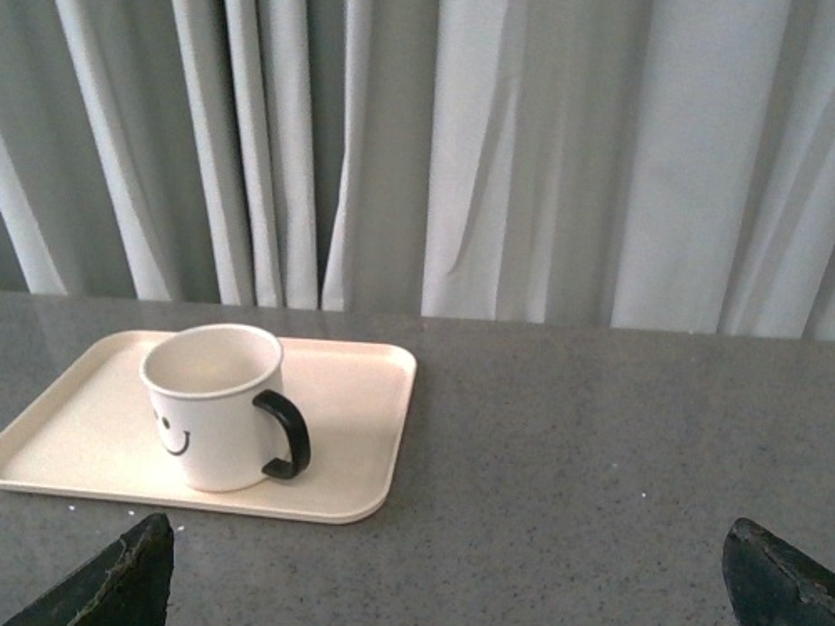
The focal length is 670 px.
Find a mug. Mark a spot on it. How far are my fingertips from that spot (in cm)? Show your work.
Where the fingertips would meet: pixel (447, 536), depth ≈ 10.0 cm
Mug: pixel (229, 424), depth ≈ 41.6 cm
Ahead = object depth − fingertip depth = 41.6 − 10.0 = 31.6 cm
Right of the fingertips ≈ -11.1 cm
Down from the fingertips ≈ 0.1 cm
Straight-line distance = √(ahead² + right² + down²) = √(31.6² + (-11.1)² + 0.1²) = 33.5 cm
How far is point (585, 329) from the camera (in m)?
0.658
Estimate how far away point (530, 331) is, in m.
0.657
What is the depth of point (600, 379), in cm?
58.0
